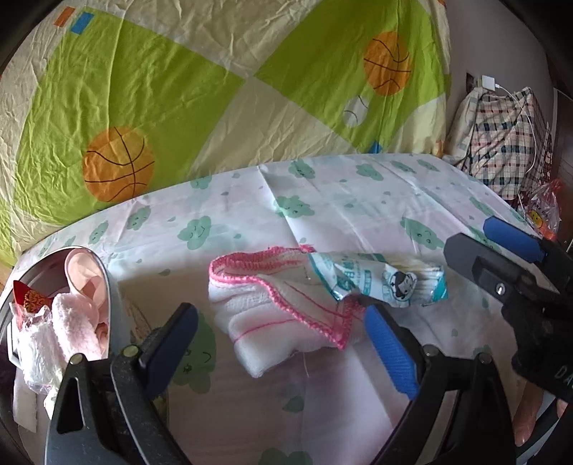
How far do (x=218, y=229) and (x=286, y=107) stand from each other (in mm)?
256

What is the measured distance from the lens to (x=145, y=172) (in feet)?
1.045

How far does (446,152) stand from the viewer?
0.459 metres

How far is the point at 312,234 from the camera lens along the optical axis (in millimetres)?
236

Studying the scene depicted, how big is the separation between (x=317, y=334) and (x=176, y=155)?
35.5 centimetres

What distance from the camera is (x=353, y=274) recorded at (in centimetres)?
14.0

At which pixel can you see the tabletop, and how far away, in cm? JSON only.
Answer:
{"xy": [358, 200], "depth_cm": 28.6}

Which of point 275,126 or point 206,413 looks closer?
point 206,413

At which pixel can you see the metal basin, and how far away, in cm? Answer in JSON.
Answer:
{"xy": [111, 300], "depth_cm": 10.3}

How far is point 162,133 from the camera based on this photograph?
0.281 meters

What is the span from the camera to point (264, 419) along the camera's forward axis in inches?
4.23

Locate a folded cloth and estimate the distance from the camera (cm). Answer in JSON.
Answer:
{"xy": [283, 315], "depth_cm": 12.2}

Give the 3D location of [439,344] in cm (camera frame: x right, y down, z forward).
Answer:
(12.8, 8.0, 12.8)

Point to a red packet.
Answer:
(27, 297)

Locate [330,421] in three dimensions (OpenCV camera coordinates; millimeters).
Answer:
(32, 112, 103)

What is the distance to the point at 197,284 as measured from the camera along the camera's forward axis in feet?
0.645

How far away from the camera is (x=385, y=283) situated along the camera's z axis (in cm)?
13.7

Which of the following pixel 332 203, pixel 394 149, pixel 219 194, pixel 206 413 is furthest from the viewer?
pixel 394 149

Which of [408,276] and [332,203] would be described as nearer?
[408,276]

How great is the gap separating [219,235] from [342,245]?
0.454 feet

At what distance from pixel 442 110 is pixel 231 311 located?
59.6cm
